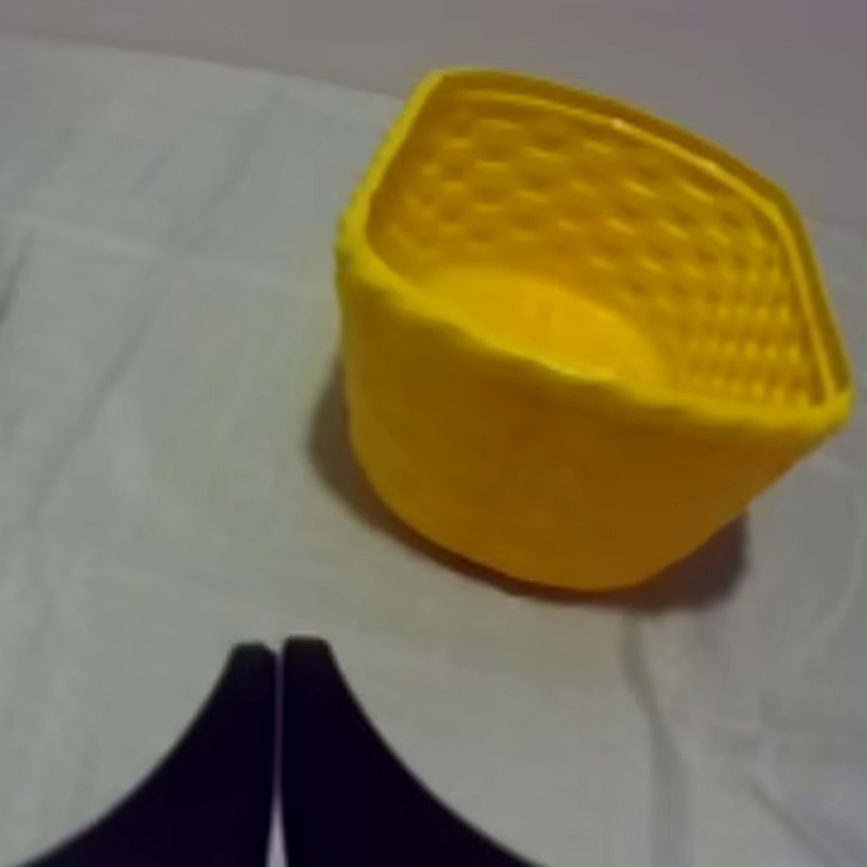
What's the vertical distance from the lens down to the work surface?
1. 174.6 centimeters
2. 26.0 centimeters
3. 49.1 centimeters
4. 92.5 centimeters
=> 2
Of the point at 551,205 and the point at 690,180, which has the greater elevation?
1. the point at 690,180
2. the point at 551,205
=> 1
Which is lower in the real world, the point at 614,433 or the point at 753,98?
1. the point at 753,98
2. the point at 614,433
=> 1
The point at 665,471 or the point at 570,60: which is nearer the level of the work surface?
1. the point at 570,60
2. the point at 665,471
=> 1
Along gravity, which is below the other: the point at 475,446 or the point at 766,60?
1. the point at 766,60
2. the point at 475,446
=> 2
